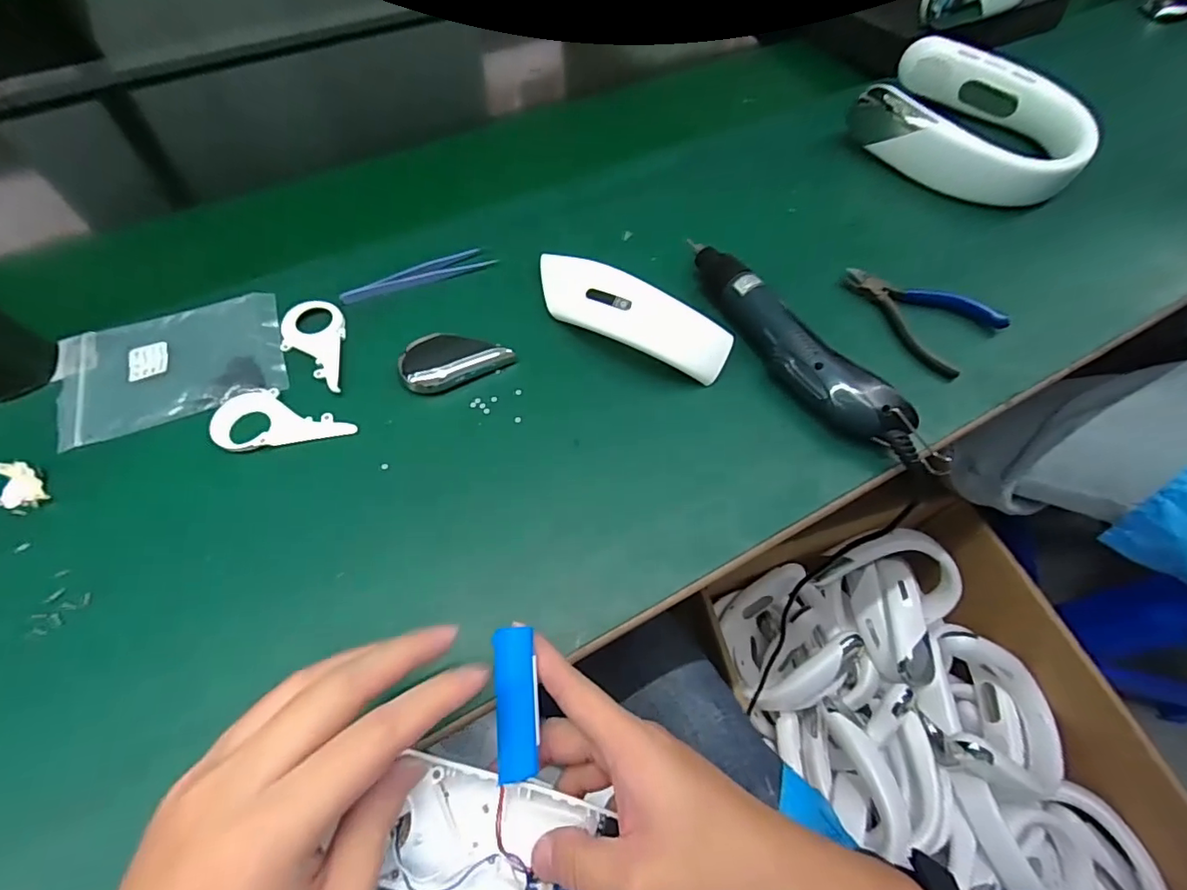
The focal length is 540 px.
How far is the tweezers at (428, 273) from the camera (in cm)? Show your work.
Edge pixels: (340, 302), (493, 259)
Physical size across the view ≈ 13.1 cm
Apparent size = √((493 - 340)² + (302 - 259)²) = 159 px
Distance = focal length × physical size / apparent size = 540 × 13.1 / 159 = 44.5 cm
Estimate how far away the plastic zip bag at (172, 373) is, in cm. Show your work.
Edge pixels: (56, 400), (280, 338)
Physical size across the view ≈ 17.2 cm
Apparent size = √((280 - 56)² + (400 - 338)²) = 232 px
Distance = focal length × physical size / apparent size = 540 × 17.2 / 232 = 40.0 cm
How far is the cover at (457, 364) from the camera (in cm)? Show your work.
Edge pixels: (408, 391), (509, 348)
Physical size across the view ≈ 8.2 cm
Apparent size = √((509 - 408)² + (391 - 348)²) = 110 px
Distance = focal length × physical size / apparent size = 540 × 8.2 / 110 = 40.3 cm
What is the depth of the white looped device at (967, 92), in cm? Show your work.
Edge pixels: (872, 84), (1074, 179)
Physical size across the view ≈ 22.2 cm
Apparent size = √((1074 - 872)² + (179 - 84)²) = 223 px
Distance = focal length × physical size / apparent size = 540 × 22.2 / 223 = 53.8 cm
